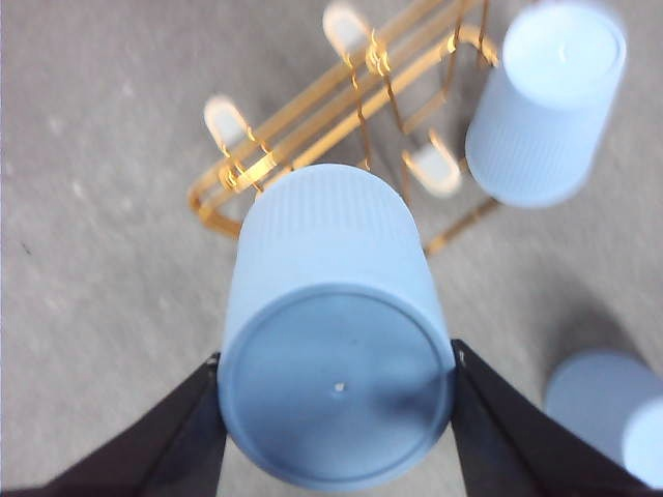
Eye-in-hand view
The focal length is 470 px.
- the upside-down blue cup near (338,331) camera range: 4.1 in.
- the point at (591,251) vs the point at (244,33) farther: The point at (244,33).
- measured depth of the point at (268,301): 4.0 in.
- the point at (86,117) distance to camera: 18.2 in.
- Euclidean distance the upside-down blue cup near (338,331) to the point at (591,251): 12.5 in.
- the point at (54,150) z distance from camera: 18.3 in.
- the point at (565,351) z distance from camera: 13.8 in.
